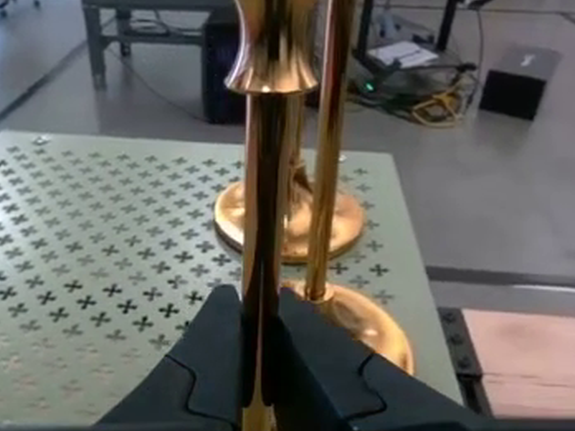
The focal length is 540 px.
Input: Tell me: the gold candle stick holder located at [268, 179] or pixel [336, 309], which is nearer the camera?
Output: The gold candle stick holder located at [268, 179]
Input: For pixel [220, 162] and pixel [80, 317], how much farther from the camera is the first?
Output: 10.3 cm
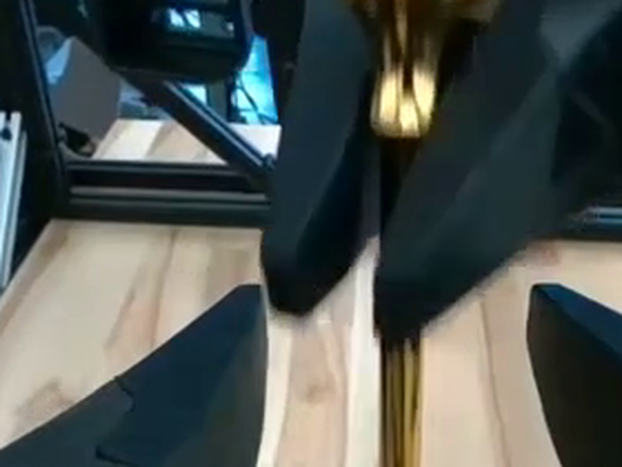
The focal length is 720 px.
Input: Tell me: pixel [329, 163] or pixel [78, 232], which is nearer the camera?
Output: Pixel [329, 163]
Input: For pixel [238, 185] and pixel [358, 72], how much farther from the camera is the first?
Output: 56.7 cm
